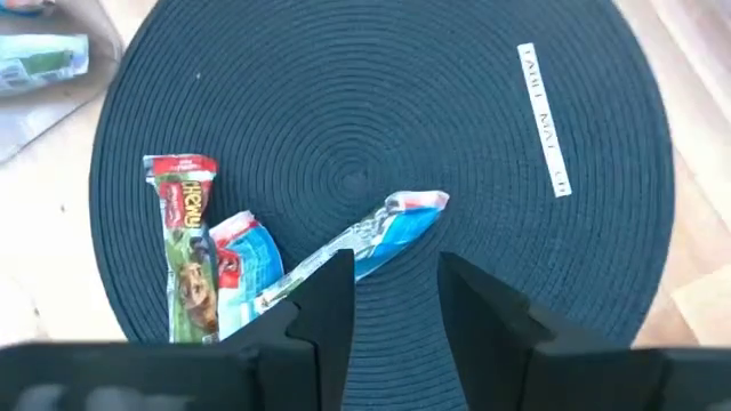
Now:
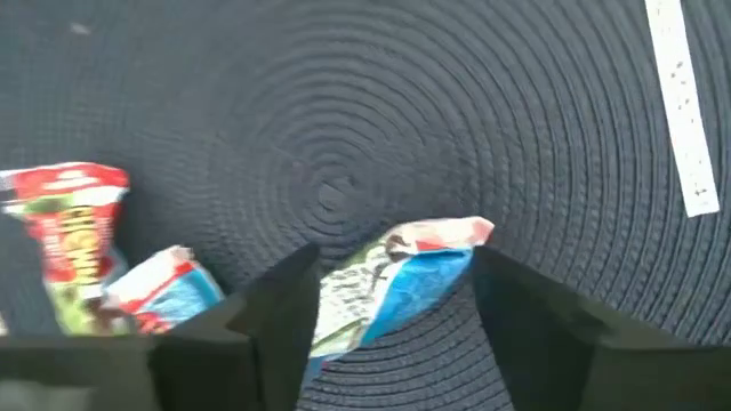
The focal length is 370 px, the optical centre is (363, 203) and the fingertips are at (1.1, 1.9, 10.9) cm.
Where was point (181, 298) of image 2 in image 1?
[250, 242]
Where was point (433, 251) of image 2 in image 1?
[414, 208]
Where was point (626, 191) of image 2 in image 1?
[523, 183]
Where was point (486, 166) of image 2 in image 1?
[444, 167]
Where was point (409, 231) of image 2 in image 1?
[400, 196]
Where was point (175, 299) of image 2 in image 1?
[246, 243]
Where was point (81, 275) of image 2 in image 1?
[191, 222]
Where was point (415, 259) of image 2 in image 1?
[403, 214]
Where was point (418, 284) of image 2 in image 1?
[406, 227]
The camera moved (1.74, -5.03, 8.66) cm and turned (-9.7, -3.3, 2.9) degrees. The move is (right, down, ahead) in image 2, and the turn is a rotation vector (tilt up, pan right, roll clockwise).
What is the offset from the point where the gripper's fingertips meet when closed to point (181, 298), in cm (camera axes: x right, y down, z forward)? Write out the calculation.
In image 1: (250, 242)
Lens distortion: small
With the camera's turn undone = (250, 242) rotated by (9.7, 3.3, -2.9) degrees = (274, 184)
Shift in y = 184 - 298 = -114 px
Pixels from centre = 184 - 203 = -19 px
Depth = (focal length * move down - pixels from centre * move ahead) / shift = (370 * (-5.03) - (-19) * 8.66) / (-114) = (-1861.1 - (-164.54)) / (-114) = -1696.56 / (-114) = 14.9 cm
Right of the camera = (x - centre x) * depth / focal length = (181 - 363) * 14.9 / 370 = -7.3 cm
Down from the camera = (y - centre y) * depth / focal length = (298 - 203) * 14.9 / 370 = 3.8 cm
From the fingertips = (right, down, depth) - fingertips = (-7.3, 3.8, 14.9) - (1.1, 1.9, 10.9) = (-8.4, 1.9, 4.0) cm
Between the fingers? no
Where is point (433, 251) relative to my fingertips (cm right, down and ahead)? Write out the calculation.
In image 1: (414, 208)
Lens distortion: small
With the camera's turn undone = (414, 208) rotated by (9.7, 3.3, -2.9) degrees = (435, 141)
Shift in y = 141 - 251 = -110 px
Pixels from centre = 141 - 203 = -62 px
Depth = (focal length * move down - pixels from centre * move ahead) / shift = (370 * (-5.03) - (-62) * 8.66) / (-110) = (-1861.1 - (-536.92)) / (-110) = -1324.18 / (-110) = 12.0 cm
Right of the camera = (x - centre x) * depth / focal length = (433 - 363) * 12.0 / 370 = 2.3 cm
Down from the camera = (y - centre y) * depth / focal length = (251 - 203) * 12.0 / 370 = 1.6 cm
From the fingertips = (right, down, depth) - fingertips = (2.3, 1.6, 12.0) - (1.1, 1.9, 10.9) = (1.2, -0.3, 1.1) cm
Between the fingers? maybe
